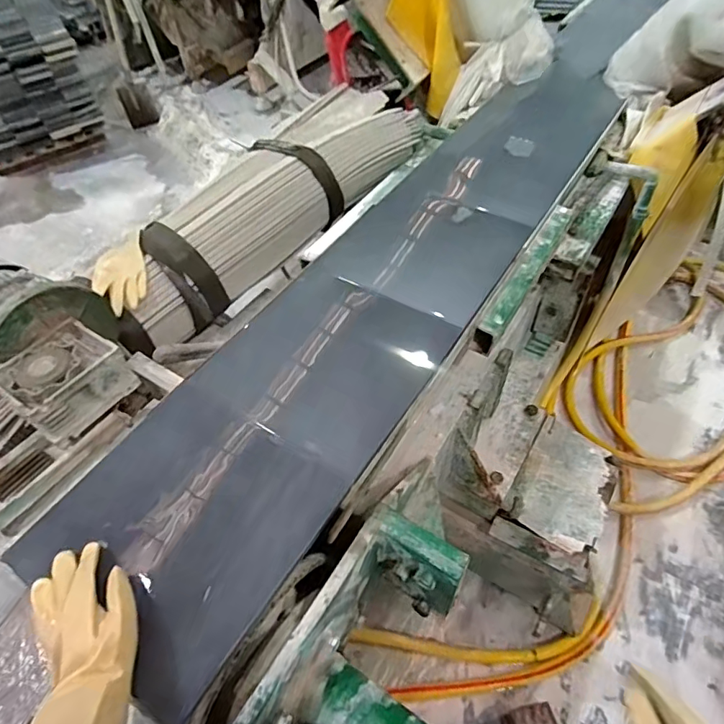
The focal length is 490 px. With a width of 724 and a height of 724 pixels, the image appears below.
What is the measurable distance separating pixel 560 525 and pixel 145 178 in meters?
2.485

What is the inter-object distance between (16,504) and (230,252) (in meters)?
0.638

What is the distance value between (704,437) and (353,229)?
1292 mm

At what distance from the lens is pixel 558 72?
1.345 meters

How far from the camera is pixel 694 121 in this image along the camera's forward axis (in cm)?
100.6

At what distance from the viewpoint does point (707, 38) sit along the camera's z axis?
1.022m

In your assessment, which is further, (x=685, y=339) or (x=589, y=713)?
(x=685, y=339)

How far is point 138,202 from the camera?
7.851 ft

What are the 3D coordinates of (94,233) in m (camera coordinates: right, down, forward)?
(-1.238, -0.595, 2.259)

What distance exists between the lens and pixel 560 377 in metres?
1.558

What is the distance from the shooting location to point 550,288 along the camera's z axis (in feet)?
3.574

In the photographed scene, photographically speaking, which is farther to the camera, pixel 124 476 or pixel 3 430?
pixel 3 430

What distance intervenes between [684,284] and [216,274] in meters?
1.680

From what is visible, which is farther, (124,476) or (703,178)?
(703,178)

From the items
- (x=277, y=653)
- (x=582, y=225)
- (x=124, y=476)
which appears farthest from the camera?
(x=582, y=225)

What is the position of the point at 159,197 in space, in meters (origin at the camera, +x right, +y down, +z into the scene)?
(-1.013, -0.822, 2.440)

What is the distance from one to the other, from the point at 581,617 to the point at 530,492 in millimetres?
426

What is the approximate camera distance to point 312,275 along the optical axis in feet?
2.924

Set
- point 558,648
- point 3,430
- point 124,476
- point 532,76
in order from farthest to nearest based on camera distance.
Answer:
point 532,76
point 558,648
point 3,430
point 124,476

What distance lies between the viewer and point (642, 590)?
126.3 cm

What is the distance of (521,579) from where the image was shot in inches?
47.61

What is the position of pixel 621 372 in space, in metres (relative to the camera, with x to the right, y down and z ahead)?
(0.857, 0.034, 1.611)

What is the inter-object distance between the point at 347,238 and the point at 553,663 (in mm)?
1093
